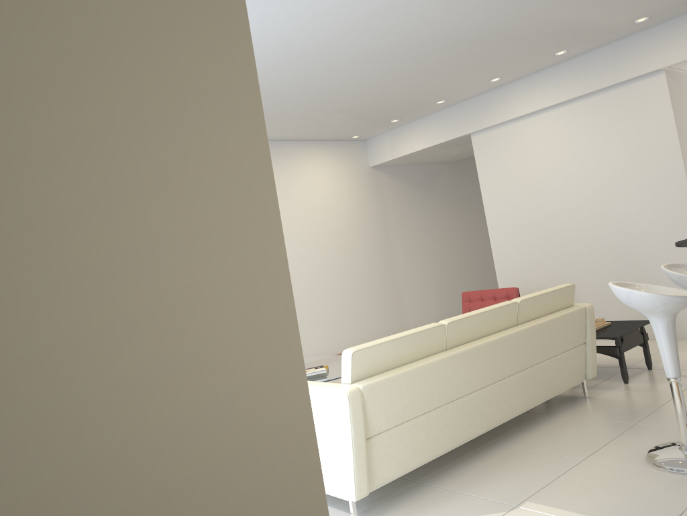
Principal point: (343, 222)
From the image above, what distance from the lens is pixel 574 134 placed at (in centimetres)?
682

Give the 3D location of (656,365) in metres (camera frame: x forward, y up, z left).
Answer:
(5.32, -1.28, -2.81)

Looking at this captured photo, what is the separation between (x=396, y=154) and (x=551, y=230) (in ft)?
8.81

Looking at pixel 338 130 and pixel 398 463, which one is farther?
pixel 338 130

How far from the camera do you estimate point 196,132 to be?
1032mm

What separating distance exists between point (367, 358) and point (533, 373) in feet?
5.06

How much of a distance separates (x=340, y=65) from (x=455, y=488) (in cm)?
374

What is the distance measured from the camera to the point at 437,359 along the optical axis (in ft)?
11.5

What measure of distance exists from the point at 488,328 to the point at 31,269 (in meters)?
3.49

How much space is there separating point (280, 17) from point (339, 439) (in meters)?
2.89

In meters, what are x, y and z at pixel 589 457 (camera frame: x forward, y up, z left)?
(3.54, -1.40, -1.47)

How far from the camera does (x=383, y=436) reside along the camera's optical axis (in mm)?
3234

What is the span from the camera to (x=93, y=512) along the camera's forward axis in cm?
84

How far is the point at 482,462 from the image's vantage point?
375 cm

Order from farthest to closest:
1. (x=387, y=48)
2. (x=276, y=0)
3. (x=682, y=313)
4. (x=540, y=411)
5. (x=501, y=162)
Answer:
(x=501, y=162) → (x=682, y=313) → (x=387, y=48) → (x=540, y=411) → (x=276, y=0)

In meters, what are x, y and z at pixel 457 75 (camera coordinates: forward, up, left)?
(6.58, 1.63, -1.26)

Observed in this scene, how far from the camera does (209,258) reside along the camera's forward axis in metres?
1.01

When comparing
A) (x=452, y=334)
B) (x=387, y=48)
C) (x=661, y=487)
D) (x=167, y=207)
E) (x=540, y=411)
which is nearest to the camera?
(x=167, y=207)

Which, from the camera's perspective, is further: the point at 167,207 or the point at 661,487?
the point at 661,487

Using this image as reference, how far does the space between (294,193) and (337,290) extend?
1.54m

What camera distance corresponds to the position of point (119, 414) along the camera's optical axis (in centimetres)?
88

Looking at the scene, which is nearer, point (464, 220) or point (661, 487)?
point (661, 487)

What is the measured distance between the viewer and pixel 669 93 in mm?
6018
